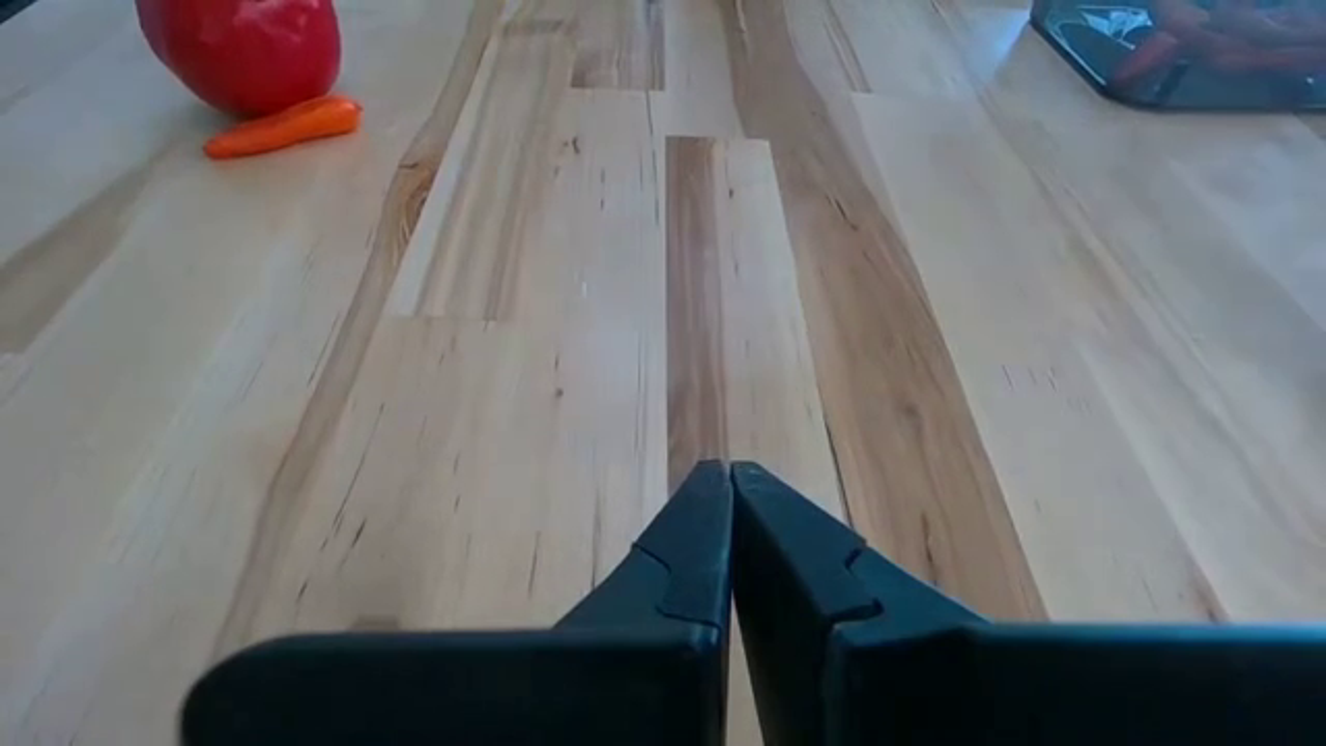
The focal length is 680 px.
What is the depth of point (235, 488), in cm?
16.4
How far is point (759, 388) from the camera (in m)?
0.195
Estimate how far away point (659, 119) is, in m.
0.293
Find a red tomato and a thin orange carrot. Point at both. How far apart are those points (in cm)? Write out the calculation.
Red tomato: pixel (251, 50), depth ≈ 23.9 cm
Thin orange carrot: pixel (324, 117), depth ≈ 26.1 cm
Offset across the image ≈ 2.1 cm
Depth offset = 26.1 - 23.9 = 2.2 cm
Straight-line distance = √(offset across the image² + depth offset²) = √(2.1² + 2.2²) = 3.0 cm
